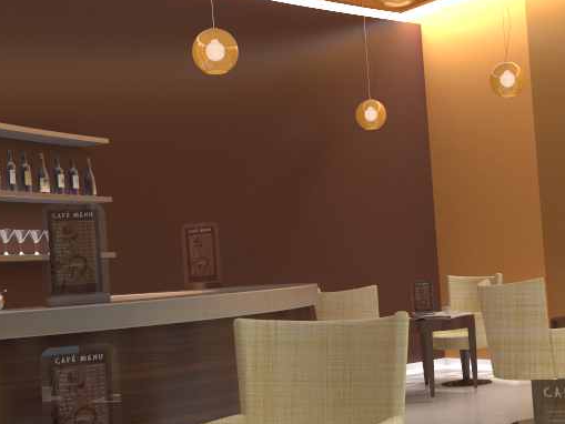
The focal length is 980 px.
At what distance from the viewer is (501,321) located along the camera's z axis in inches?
252

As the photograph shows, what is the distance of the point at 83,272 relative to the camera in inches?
162

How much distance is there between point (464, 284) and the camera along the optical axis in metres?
9.49

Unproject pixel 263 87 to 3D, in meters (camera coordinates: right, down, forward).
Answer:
(-0.17, -1.19, 9.47)

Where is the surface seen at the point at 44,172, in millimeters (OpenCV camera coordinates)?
(-1674, -276, 7198)

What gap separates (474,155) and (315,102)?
5.85ft

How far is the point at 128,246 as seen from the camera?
810 centimetres

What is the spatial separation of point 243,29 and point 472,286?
10.8 ft

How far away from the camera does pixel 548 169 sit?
9.39 m

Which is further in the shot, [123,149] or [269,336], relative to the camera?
[123,149]

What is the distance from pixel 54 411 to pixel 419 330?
5.64m

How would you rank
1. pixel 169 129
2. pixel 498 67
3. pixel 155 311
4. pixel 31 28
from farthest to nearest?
pixel 169 129
pixel 498 67
pixel 31 28
pixel 155 311

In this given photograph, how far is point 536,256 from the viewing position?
954 cm

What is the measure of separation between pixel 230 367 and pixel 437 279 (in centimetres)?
672

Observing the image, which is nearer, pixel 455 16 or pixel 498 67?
pixel 498 67

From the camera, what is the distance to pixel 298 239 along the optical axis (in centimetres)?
958

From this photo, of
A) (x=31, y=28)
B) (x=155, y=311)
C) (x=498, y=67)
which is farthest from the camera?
(x=498, y=67)

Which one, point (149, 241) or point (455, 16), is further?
point (455, 16)

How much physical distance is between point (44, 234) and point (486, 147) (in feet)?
22.2

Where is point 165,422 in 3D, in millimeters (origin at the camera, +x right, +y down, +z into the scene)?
(-468, 851, 4021)

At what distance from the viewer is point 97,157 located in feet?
26.0

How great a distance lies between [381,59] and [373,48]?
15 centimetres

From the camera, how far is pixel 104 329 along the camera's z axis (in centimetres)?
389
